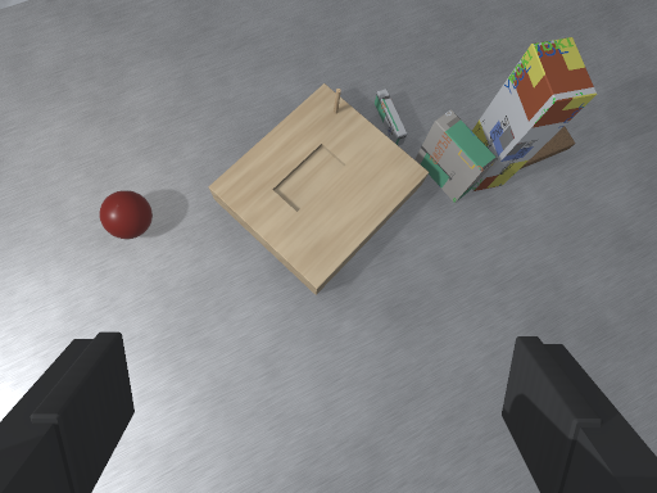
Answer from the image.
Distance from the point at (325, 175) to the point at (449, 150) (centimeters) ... 11.1 cm
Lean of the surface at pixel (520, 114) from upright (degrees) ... 0 deg
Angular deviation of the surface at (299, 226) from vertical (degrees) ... 90 deg
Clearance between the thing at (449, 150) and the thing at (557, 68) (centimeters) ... 0.4 cm
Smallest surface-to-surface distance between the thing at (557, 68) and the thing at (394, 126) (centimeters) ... 5.7 cm
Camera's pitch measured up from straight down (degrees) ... 16 deg
